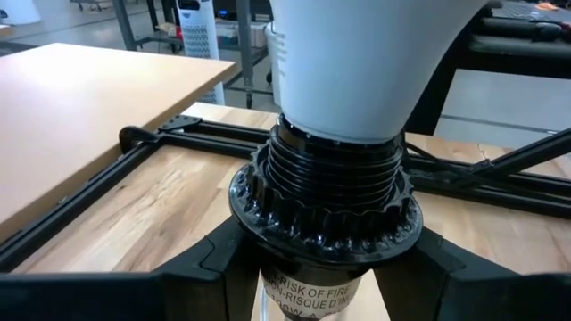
What's the distance from my viewpoint to point [496, 106]? In metres, please. -> 2.353
What's the distance from my viewpoint to point [293, 193]? In metres, please. -> 0.071
What's the distance from my viewpoint to point [293, 73]? In metres, please. -> 0.061
What's the distance from my viewpoint to point [11, 152]? In metres, please. -> 0.494
